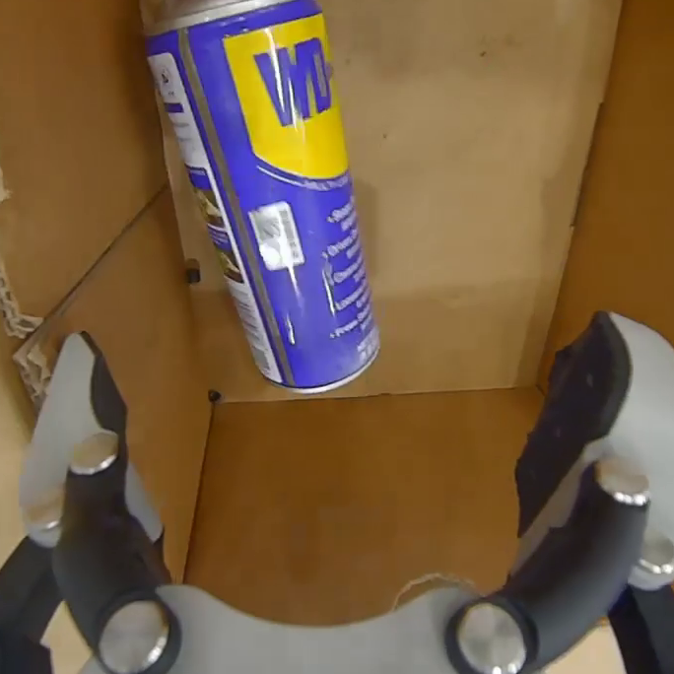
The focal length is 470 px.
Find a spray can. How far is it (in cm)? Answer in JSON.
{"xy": [237, 38], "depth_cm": 14.8}
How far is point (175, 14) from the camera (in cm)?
14.9
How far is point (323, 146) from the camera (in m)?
0.174
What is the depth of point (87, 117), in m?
0.142
